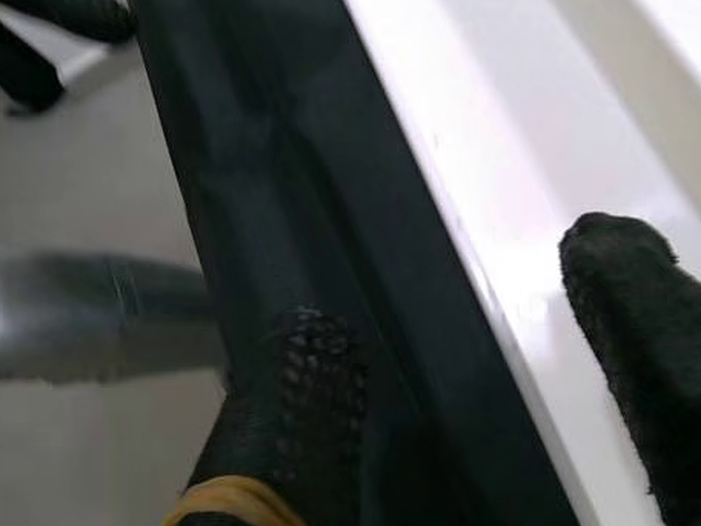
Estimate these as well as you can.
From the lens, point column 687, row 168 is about 14.4cm away.
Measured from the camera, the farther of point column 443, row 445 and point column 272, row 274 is point column 272, row 274.
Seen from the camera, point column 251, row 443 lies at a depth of 6.6cm.
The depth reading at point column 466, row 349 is 15.0cm.
